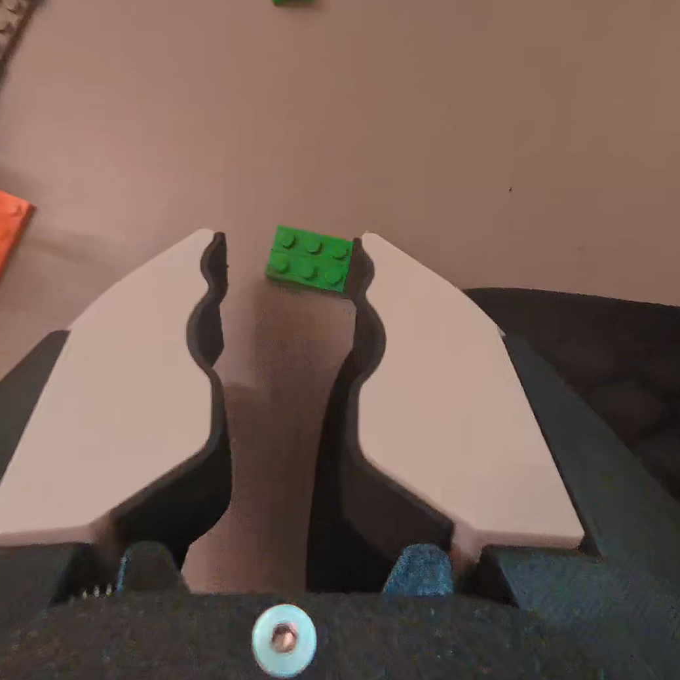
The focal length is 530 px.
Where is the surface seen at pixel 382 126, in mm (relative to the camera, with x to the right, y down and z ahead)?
(13, -70, 165)

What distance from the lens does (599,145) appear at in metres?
0.168

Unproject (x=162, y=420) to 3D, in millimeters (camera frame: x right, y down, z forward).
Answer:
(-26, 11, 75)

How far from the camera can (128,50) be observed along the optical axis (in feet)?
0.533

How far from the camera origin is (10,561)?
0.059 metres

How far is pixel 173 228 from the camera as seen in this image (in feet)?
0.531

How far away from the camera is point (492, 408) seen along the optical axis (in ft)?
0.273

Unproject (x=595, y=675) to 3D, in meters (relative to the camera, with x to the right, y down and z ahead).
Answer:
(0.022, 0.029, 0.054)

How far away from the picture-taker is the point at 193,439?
0.073 metres

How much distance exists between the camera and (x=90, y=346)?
0.282 feet

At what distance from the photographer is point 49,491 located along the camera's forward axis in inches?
2.57

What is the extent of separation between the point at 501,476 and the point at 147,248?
5.10 inches

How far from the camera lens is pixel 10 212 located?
0.508 ft
